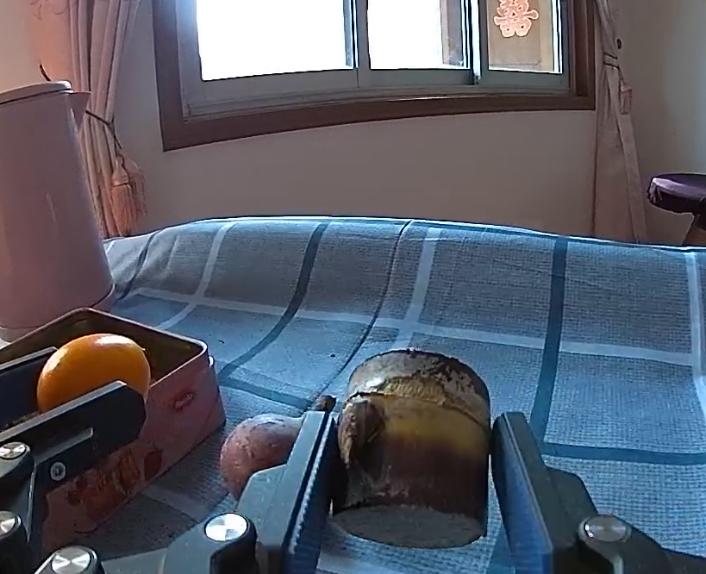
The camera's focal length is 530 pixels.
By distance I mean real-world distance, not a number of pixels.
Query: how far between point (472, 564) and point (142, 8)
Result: Roughly 123.7 cm.
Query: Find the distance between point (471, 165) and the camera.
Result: Roughly 173.5 cm.
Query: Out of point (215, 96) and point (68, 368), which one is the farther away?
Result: Point (215, 96).
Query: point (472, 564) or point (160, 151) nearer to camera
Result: Point (472, 564).
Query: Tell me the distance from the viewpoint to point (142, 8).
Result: Roughly 102.0 cm.
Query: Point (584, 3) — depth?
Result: Roughly 190.3 cm.
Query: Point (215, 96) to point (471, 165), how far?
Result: Roughly 89.8 cm.
